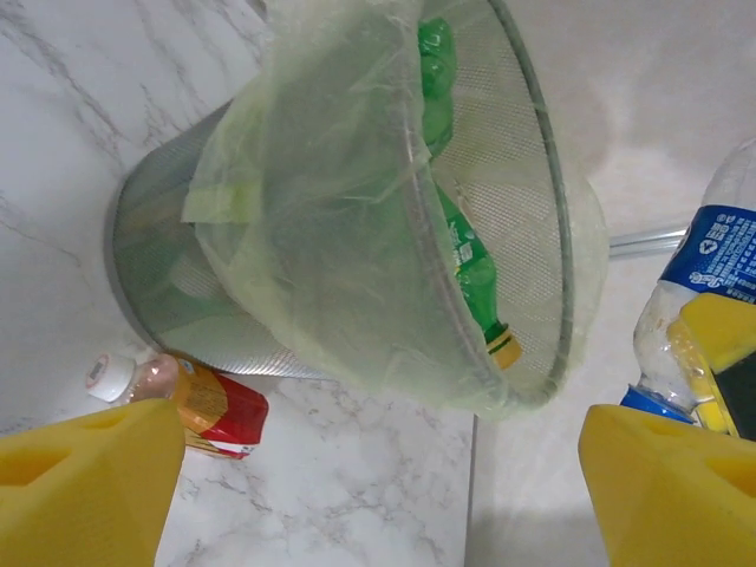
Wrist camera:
Starting from the centre of the picture, which direction leads toward the bottle at column 225, row 414, left or right?
left
Is the left half of the image free of the bottle at column 225, row 414?
no
